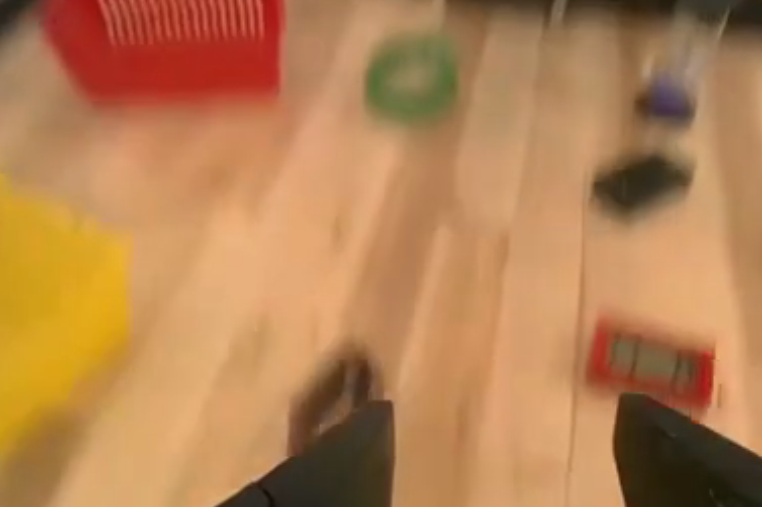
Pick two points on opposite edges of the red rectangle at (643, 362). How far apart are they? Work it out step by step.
Real size ≈ 6.3 cm
Endpoints: (591, 349), (712, 381)
Size in the image = √((712 - 591)² + (381 - 349)²) = 125 px
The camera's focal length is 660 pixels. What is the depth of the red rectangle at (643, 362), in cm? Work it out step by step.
Depth = focal length · real size / size in the image = 660 · 6.3 / 125 = 33.3 cm
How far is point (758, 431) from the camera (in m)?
0.33
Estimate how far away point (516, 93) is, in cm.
49.8
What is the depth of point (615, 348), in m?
0.34
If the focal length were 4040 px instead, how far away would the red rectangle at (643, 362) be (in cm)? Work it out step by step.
Depth = focal length · real size / size in the image = 4040 · 6.3 / 125 = 203.6 cm
